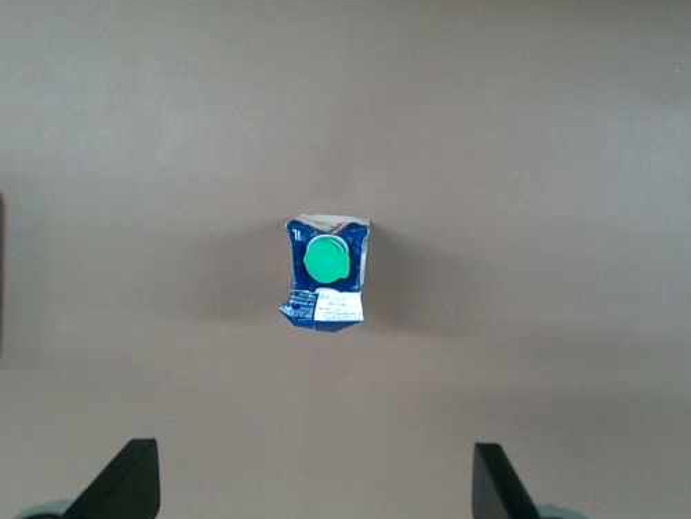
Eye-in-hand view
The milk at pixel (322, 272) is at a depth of 38.0 cm.
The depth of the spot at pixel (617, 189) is 56.2 cm.
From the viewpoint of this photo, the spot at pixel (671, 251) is 56.7 cm away.
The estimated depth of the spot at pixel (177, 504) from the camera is 61.7 cm.
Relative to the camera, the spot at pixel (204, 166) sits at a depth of 57.4 cm.
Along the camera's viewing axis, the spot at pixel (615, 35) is 54.5 cm out.
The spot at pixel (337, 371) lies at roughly 59.4 cm from the camera.
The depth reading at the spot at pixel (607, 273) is 57.2 cm.
